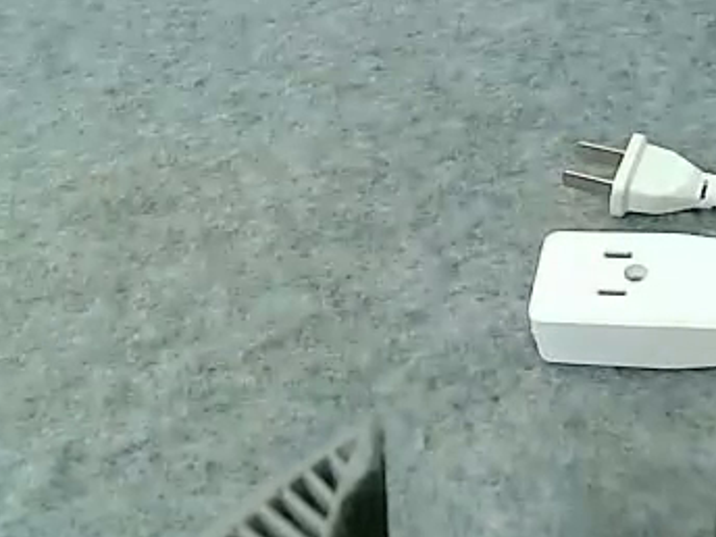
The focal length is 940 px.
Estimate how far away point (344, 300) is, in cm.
26.8
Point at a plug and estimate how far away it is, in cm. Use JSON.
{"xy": [650, 300], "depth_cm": 22.4}
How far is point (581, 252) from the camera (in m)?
0.24
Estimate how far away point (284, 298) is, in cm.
27.3
